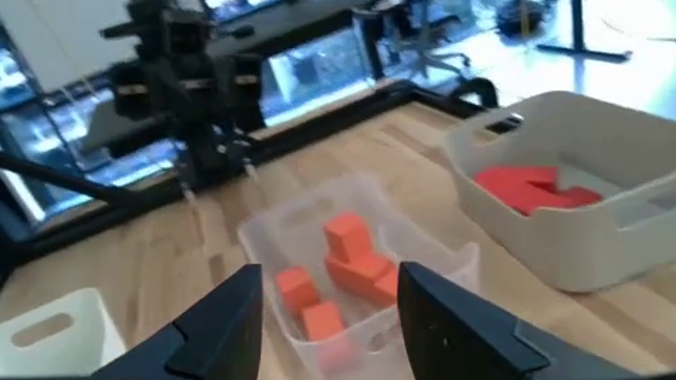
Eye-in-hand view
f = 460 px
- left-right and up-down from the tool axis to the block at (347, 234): 4 cm to the right / 11 cm down.
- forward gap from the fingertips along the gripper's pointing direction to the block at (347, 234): 26 cm.
